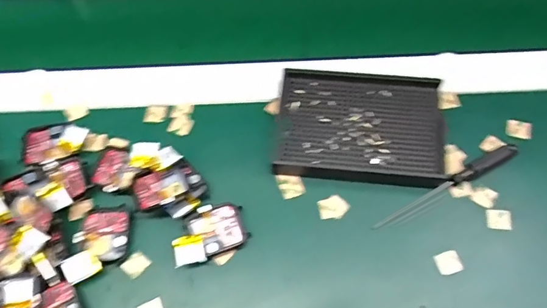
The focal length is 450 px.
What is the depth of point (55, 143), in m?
0.374
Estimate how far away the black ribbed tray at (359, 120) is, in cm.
37.5
